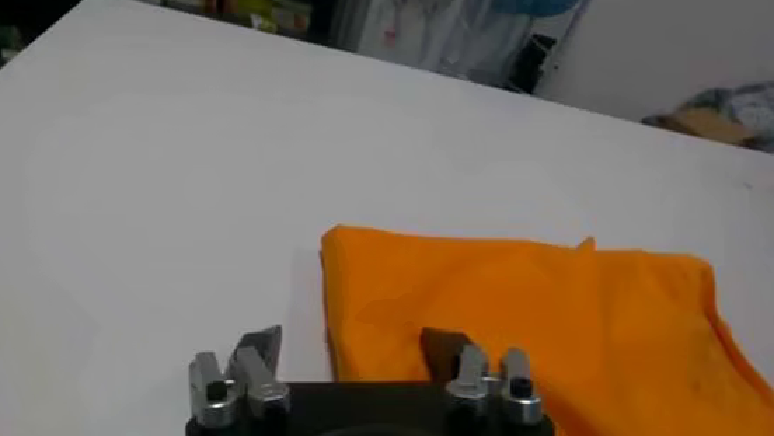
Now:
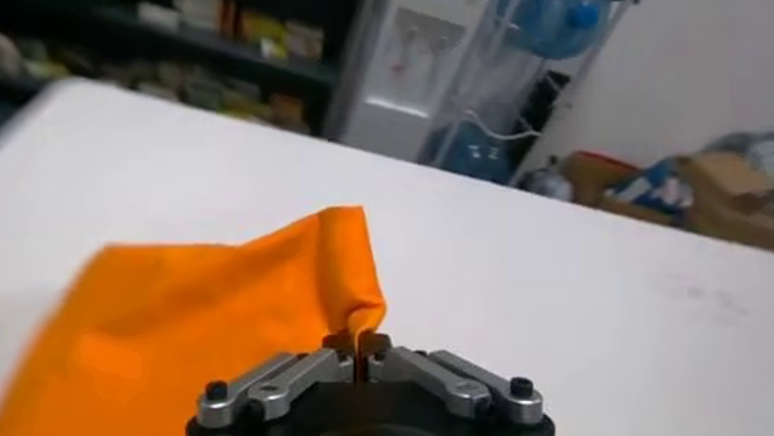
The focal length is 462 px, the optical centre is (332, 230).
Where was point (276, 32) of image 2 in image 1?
[264, 8]
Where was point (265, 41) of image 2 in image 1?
[254, 16]
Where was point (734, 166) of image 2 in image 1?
[711, 119]
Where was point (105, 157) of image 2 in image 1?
[159, 56]
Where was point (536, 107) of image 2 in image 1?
[522, 73]
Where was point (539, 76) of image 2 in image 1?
[523, 43]
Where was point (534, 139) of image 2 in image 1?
hidden
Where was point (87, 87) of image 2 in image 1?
[120, 1]
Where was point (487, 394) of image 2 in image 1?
on the gripper
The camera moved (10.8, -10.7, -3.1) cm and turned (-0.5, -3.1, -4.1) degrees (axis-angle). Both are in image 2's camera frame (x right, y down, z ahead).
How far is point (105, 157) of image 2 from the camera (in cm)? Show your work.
Match in image 1: (159, 56)
Lens distortion: small
Without the rotation = (159, 56) rotated by (0.5, 3.1, 4.1) degrees = (199, 44)
Shift in y = 44 - 157 = -113 px
Pixels from centre = 44 - 230 = -186 px
Depth = (focal length * move down - pixels from centre * move ahead) / shift = (462 * (-10.7) - (-186) * (-3.1)) / (-113) = (-4943.4 - 576.6) / (-113) = -5520 / (-113) = 48.8 cm
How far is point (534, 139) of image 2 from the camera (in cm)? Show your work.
Match in image 1: hidden, so can't triangulate
Estimated depth: about 178.4 cm
